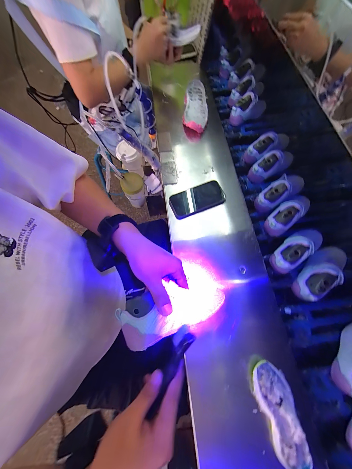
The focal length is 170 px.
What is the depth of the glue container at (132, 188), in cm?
62.7
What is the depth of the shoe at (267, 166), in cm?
55.7
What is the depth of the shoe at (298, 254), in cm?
44.5
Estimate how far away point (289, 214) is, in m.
0.45
